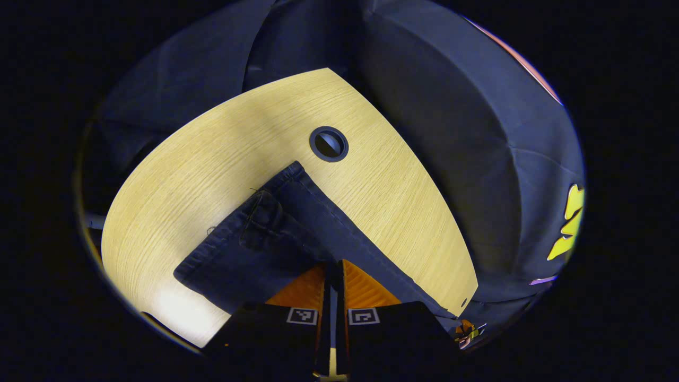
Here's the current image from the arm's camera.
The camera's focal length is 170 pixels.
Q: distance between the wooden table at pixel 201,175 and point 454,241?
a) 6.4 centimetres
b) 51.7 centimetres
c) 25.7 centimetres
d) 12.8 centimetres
b
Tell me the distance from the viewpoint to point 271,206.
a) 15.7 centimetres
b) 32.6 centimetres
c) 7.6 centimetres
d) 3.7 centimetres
a
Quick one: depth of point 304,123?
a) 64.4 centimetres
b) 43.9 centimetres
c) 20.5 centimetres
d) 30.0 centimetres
c
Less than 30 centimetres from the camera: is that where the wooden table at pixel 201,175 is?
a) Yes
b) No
a
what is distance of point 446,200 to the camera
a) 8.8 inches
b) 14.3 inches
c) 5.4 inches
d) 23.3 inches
b
